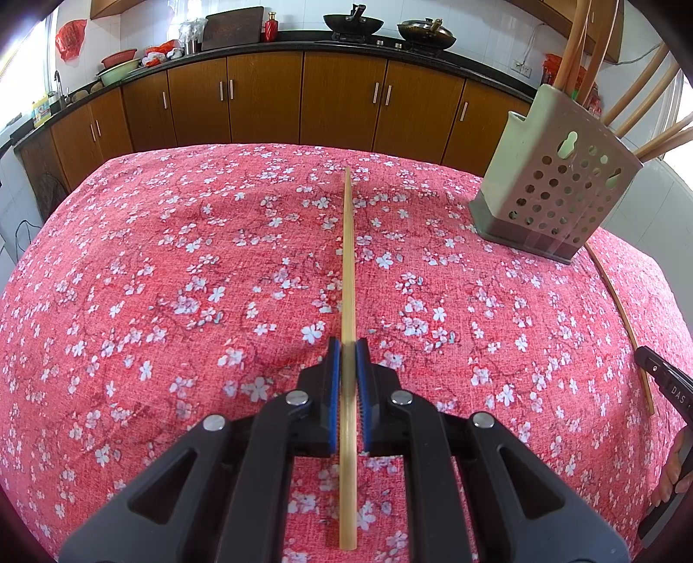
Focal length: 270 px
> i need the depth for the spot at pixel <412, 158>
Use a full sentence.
From the viewpoint of this photo, the spot at pixel <412, 158> is 50 in away.
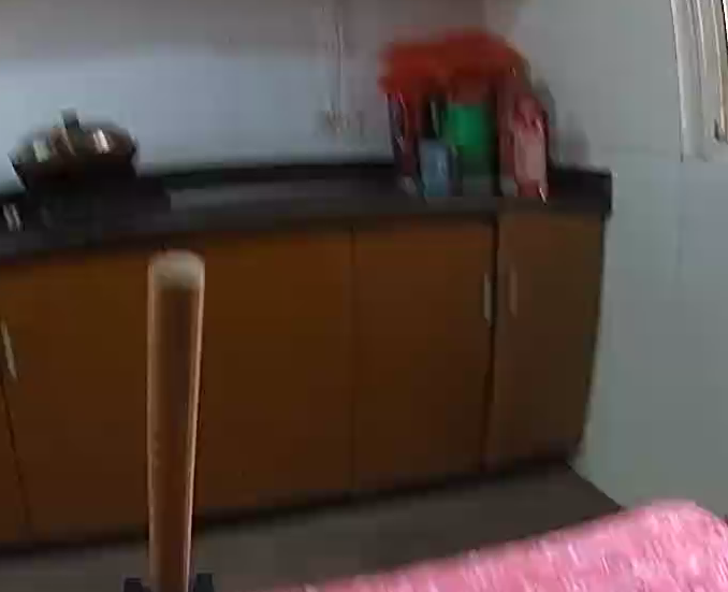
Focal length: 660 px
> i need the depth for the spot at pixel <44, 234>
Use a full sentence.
From the viewpoint of this photo, the spot at pixel <44, 234> is 50 in away.
